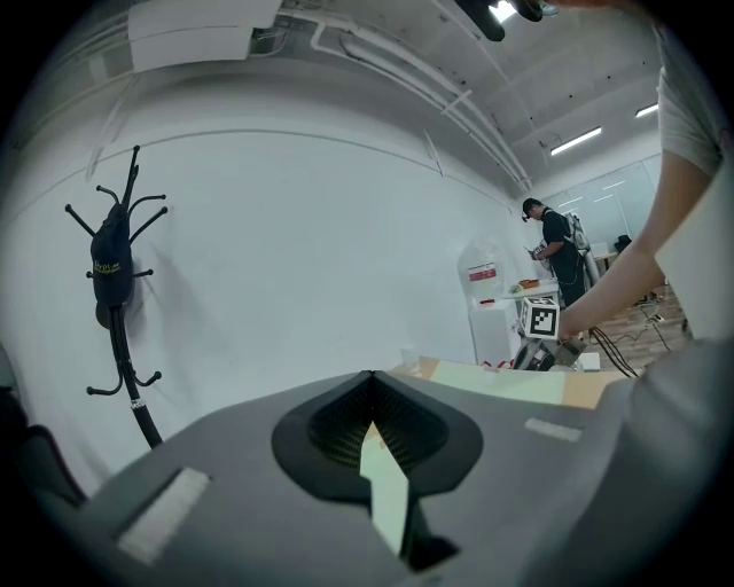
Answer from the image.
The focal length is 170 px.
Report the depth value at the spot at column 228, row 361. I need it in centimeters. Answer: Roughly 48.7 centimeters
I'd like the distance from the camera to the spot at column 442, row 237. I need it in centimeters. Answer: Roughly 119.7 centimeters
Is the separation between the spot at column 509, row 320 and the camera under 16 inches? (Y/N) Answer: N
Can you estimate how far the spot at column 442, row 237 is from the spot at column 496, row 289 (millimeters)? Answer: Roughly 537 millimeters
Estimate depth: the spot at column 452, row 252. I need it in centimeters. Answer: Roughly 123.6 centimeters
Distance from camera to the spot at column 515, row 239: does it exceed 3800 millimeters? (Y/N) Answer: N
